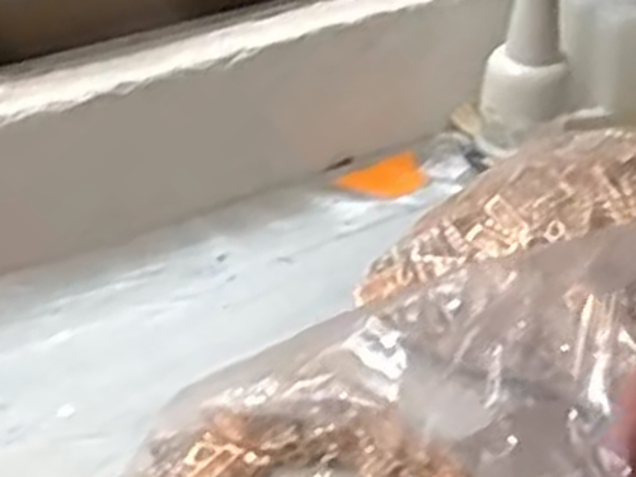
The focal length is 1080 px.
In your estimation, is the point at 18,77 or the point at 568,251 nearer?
the point at 568,251

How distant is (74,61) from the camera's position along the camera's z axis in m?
0.798

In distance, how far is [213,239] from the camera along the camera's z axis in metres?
0.797

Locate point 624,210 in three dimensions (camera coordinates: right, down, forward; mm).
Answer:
(184, -17, 641)

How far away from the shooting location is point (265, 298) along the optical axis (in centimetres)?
73.3

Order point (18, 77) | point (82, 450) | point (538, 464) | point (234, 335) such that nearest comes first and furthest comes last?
point (538, 464), point (82, 450), point (234, 335), point (18, 77)

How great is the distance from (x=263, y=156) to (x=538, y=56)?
25.1 centimetres

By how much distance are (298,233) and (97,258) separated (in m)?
0.145

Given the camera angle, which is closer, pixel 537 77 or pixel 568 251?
pixel 568 251

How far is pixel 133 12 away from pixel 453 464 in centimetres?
51.1

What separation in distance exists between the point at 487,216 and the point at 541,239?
46mm

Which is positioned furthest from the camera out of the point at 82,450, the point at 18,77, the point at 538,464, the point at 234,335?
the point at 18,77

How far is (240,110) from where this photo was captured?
3.044 ft

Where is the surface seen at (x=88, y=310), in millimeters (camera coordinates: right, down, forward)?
(-152, 48, 734)

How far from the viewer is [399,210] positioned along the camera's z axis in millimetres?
819

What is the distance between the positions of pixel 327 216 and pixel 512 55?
192 millimetres

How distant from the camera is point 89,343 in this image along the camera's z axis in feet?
2.308

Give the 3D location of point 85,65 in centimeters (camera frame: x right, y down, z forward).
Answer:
(-16.5, -12.3, 79.2)

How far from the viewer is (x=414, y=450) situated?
22.65 inches

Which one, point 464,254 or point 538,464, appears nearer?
point 538,464

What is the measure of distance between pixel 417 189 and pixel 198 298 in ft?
0.682

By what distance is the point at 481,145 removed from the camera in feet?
2.888

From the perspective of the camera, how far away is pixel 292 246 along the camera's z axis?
2.552 ft
